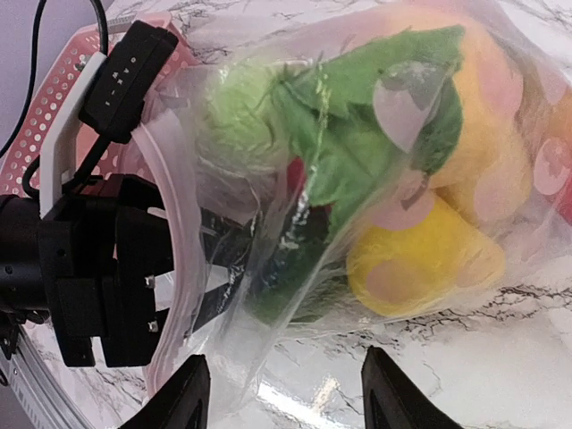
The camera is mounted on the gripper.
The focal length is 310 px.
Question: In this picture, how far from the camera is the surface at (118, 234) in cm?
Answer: 9.9 cm

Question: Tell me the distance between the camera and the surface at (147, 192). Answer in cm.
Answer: 16.4 cm

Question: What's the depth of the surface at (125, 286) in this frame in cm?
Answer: 10.3 cm

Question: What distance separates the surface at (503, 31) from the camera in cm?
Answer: 19.8 cm

